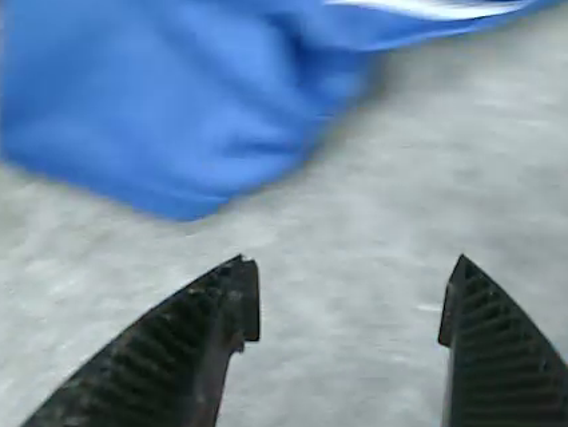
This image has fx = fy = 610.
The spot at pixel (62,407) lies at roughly 9 cm from the camera.
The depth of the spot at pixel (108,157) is 22 cm.
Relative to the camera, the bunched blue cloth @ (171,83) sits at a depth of 21 cm.
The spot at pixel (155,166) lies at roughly 22 cm from the camera.
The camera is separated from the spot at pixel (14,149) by 21 cm.
